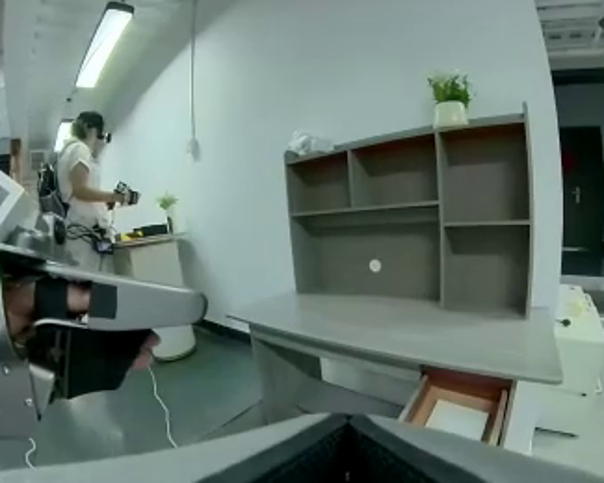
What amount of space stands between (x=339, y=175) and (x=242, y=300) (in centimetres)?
97.1

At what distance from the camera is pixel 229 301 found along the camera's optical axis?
1.784 metres

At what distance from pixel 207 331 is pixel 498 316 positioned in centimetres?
197.3

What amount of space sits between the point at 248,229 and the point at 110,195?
100.4cm

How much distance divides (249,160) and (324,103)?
527 millimetres

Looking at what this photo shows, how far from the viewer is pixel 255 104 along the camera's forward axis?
143.1 centimetres

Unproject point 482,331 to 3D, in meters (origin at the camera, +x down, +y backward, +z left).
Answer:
(0.216, -0.573, -0.440)

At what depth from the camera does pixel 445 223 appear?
74.1cm

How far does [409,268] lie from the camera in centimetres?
95.3

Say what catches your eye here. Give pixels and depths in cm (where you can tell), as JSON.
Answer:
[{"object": "person", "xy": [93, 190]}, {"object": "open drawer", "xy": [461, 404], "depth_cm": 49.0}]

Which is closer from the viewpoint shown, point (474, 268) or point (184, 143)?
point (474, 268)

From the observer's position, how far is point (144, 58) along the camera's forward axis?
8.201 feet

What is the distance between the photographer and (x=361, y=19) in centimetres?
98.2

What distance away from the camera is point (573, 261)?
8.392 ft

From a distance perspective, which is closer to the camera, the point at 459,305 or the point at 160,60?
the point at 459,305

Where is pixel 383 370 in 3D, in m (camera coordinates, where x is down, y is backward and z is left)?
(0.313, -0.612, -0.192)

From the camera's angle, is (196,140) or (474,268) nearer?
(474,268)

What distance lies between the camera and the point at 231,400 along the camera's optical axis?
1.123m
